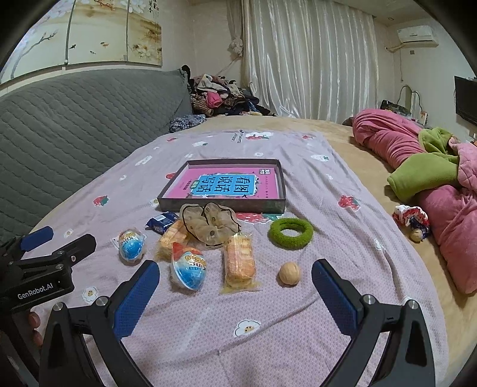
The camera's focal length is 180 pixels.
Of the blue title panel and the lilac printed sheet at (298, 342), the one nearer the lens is the lilac printed sheet.
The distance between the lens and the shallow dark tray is 39.0cm.
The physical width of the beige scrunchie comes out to 9.3cm.
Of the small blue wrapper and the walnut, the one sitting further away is the small blue wrapper.
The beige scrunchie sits 32.1cm from the camera.
